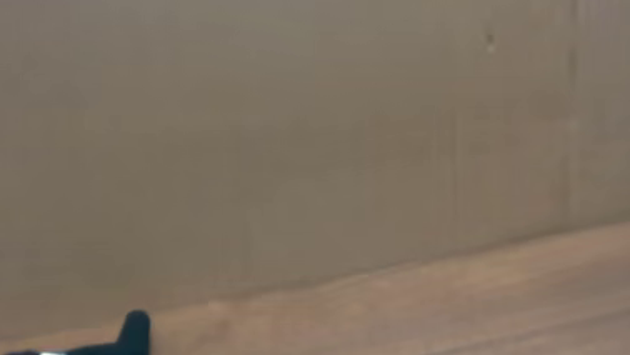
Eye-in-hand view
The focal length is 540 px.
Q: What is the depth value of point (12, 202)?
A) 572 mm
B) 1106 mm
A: A) 572 mm
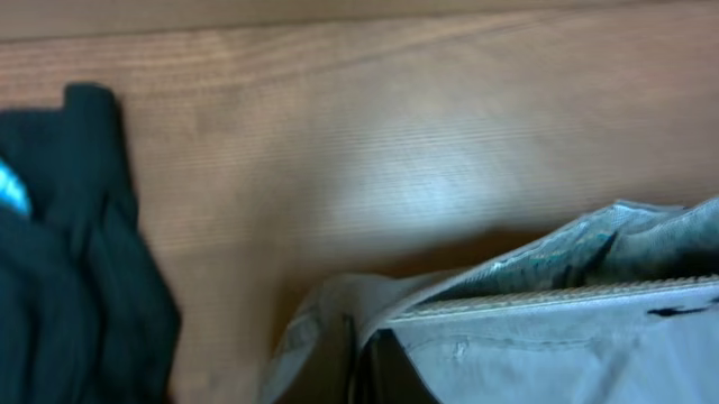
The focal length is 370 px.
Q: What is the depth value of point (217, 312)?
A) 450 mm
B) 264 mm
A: B) 264 mm
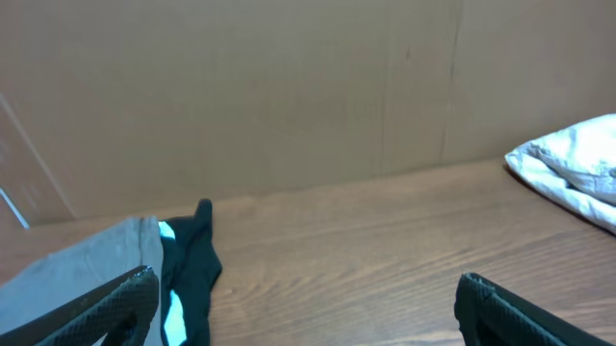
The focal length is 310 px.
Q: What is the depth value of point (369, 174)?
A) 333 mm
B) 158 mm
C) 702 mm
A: C) 702 mm
